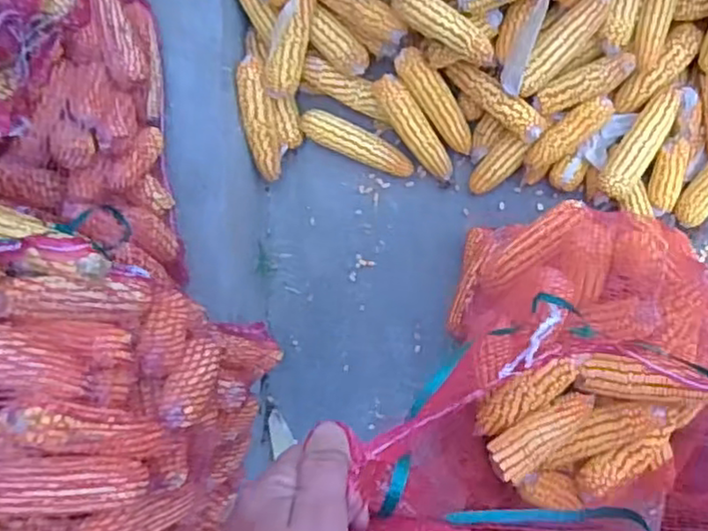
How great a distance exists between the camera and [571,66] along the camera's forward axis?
891 millimetres

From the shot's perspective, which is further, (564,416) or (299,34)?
(299,34)

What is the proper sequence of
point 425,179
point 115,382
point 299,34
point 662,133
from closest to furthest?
point 115,382 < point 662,133 < point 299,34 < point 425,179

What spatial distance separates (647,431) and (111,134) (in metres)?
0.721

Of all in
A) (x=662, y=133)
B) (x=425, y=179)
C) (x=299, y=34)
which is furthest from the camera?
(x=425, y=179)

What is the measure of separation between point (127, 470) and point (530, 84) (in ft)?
2.158

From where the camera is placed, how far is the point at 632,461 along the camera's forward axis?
0.712m

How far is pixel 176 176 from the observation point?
1.024m

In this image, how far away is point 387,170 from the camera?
1045mm

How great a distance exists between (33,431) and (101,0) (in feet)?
1.768

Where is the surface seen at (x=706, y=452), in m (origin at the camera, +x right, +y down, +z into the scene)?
(0.491, 0.264, 0.862)

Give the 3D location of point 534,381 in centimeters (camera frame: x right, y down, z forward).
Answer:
(19.9, 12.9, 72.0)

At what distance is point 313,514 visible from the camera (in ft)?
1.042

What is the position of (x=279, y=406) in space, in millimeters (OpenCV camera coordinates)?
(-113, 234, 1175)

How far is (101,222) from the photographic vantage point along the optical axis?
90.0 cm

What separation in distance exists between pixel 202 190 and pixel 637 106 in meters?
0.626

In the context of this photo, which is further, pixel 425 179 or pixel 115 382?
pixel 425 179

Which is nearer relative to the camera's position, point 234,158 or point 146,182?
point 146,182

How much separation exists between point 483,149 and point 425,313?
0.283 meters

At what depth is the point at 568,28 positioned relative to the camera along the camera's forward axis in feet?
2.815

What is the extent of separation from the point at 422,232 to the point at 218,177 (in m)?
0.307

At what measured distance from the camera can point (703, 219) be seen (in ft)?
2.974

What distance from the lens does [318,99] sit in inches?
42.08
